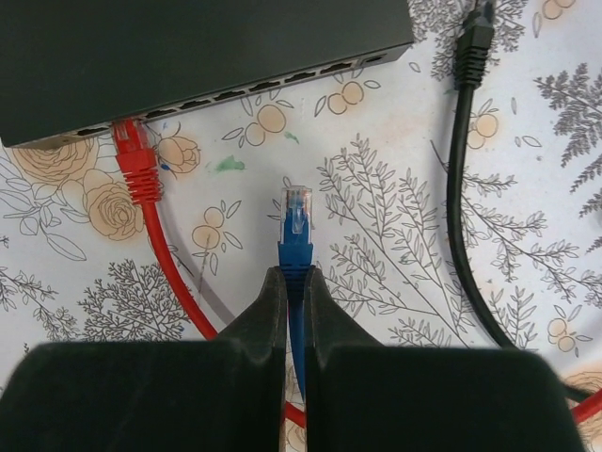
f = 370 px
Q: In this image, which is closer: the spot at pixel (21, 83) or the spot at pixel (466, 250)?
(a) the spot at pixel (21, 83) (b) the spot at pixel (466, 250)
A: a
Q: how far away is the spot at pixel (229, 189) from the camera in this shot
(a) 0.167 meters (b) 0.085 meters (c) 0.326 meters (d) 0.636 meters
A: a
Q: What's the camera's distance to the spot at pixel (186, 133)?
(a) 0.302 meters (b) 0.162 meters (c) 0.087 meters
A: b
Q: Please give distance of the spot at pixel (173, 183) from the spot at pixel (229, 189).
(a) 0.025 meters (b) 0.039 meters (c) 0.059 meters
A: a
